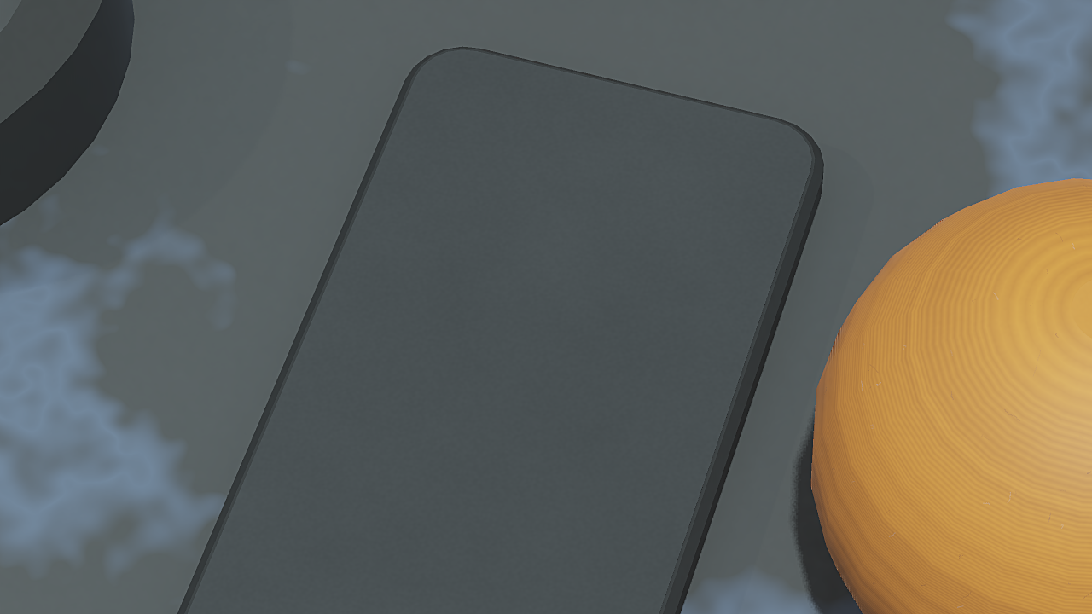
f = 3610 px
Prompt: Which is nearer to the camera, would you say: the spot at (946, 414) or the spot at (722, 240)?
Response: The spot at (946, 414)

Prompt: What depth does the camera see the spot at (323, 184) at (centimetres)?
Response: Approx. 59.4 centimeters

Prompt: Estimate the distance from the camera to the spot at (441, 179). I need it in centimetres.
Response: Approx. 58.4 centimeters

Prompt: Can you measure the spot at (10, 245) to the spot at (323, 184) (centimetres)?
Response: Approx. 5.2 centimeters

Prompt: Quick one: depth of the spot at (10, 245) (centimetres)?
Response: Approx. 58.8 centimeters

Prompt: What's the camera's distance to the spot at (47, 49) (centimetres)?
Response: Approx. 58.1 centimeters

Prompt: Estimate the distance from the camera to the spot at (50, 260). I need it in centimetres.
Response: Approx. 58.7 centimeters

